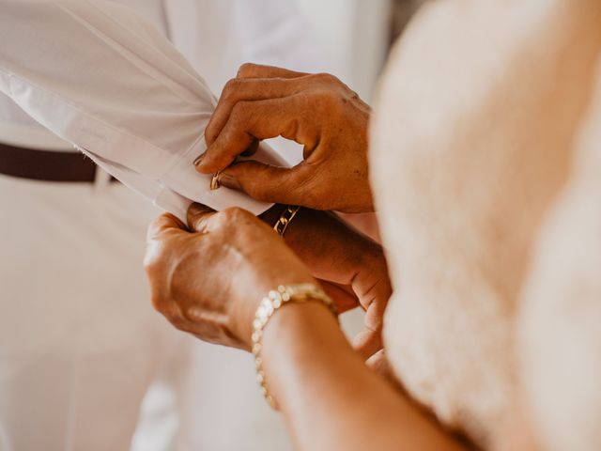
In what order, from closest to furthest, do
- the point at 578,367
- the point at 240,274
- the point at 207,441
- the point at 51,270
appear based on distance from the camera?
1. the point at 578,367
2. the point at 240,274
3. the point at 51,270
4. the point at 207,441

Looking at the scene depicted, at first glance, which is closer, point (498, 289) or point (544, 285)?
point (544, 285)

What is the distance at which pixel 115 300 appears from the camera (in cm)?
100

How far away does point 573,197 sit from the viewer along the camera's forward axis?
32cm

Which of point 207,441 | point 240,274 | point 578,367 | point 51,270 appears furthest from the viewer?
point 207,441

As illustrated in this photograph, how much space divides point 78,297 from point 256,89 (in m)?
0.42

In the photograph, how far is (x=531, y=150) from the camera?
1.22 ft

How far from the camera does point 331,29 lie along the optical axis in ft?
6.71

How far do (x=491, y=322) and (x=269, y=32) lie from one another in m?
0.77

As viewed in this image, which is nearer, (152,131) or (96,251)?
(152,131)

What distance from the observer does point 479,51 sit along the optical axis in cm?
40

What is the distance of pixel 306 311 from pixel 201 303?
0.43 ft

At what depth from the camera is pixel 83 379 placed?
0.97 metres

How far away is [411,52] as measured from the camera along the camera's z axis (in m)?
0.44

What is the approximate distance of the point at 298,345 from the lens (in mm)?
453

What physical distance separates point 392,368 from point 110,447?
67cm

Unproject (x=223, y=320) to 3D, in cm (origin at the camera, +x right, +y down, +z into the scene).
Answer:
(-6, 7, 55)

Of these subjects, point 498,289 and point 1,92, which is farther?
point 1,92

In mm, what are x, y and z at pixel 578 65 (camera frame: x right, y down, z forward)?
(142, -82, 365)

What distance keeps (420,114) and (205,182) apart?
368 mm

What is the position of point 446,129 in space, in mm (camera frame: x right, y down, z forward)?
(83, -55, 408)

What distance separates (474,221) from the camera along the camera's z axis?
397 millimetres

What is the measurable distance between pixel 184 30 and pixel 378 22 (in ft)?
4.57
